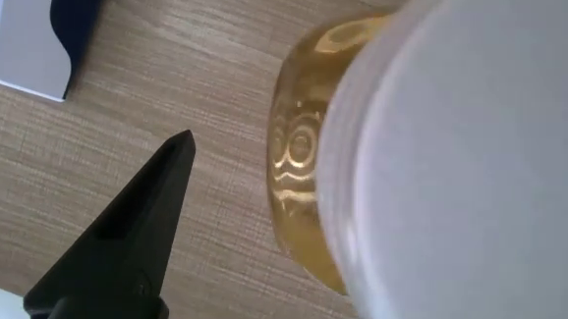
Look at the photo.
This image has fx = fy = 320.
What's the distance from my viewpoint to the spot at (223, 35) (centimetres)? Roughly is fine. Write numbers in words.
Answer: twenty centimetres
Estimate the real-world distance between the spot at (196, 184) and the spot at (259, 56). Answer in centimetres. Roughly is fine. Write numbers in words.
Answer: nine centimetres
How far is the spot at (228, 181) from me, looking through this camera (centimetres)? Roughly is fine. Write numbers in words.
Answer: twenty centimetres
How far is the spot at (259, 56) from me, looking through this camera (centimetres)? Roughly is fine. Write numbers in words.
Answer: nineteen centimetres
